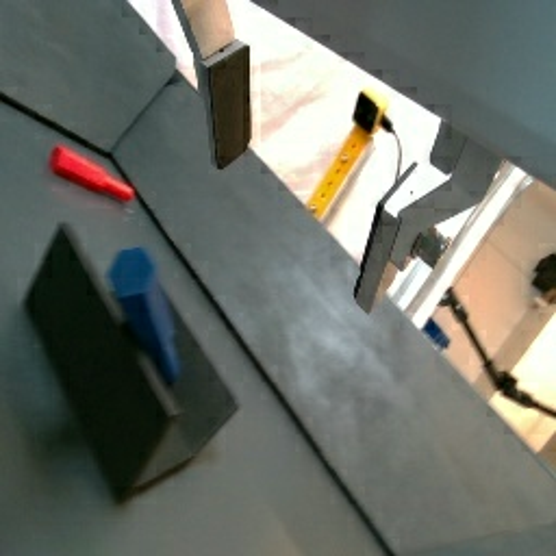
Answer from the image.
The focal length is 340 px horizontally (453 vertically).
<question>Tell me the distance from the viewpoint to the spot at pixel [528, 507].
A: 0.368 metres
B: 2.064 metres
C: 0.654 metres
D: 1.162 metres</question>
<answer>A</answer>
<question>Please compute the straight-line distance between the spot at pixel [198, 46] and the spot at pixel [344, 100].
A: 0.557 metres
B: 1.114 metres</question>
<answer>A</answer>
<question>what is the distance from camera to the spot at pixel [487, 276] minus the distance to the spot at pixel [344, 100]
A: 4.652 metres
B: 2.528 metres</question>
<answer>A</answer>
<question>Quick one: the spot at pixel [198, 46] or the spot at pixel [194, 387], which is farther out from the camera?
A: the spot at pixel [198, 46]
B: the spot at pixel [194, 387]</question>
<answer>B</answer>
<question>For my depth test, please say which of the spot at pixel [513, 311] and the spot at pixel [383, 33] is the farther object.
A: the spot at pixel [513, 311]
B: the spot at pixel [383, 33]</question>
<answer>A</answer>
